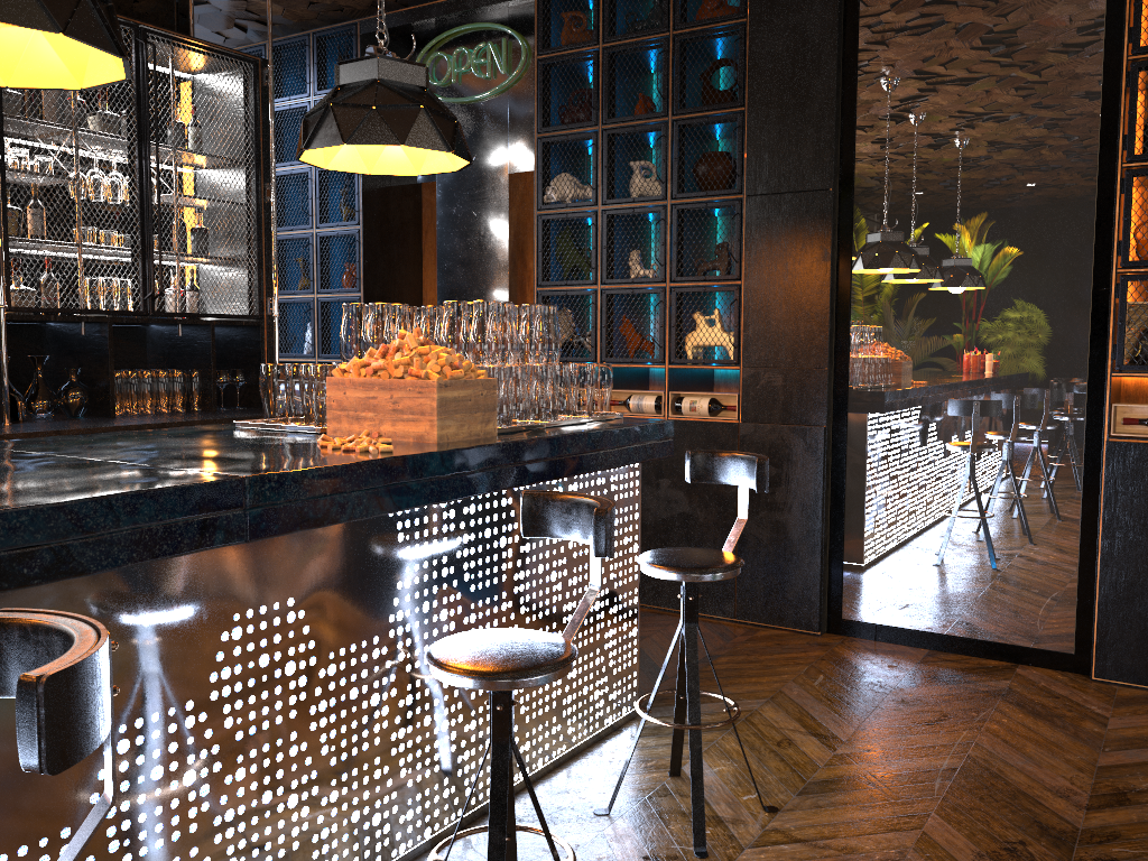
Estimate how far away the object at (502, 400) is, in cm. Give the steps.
Opposite edges: (499, 365), (511, 425)
Physical span ≈ 19.6 cm
Span in the image = √((511 − 499)² + (425 − 365)²) = 61 px
Focal length ≈ 990 px
Depth = focal length × physical span / span in the image = 990 × 19.6 / 61 = 318.1 cm
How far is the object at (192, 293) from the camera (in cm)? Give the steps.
Opposite edges: (192, 267), (192, 313)
Physical span ≈ 26.9 cm
Span in the image = 313 − 267 = 46 px
Depth = focal length × physical span / span in the image = 990 × 26.9 / 46 = 578.9 cm
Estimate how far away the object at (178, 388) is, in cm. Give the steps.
Opposite edges: (178, 369), (180, 413)
Physical span ≈ 24.0 cm
Span in the image = √((180 − 178)² + (413 − 369)²) = 44 px
Depth = focal length × physical span / span in the image = 990 × 24.0 / 44 = 540.0 cm
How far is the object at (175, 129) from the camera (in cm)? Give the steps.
Opposite edges: (172, 102), (174, 149)
Physical span ≈ 26.5 cm
Span in the image = √((174 − 172)² + (149 − 102)²) = 47 px
Depth = focal length × physical span / span in the image = 990 × 26.5 / 47 = 558.2 cm
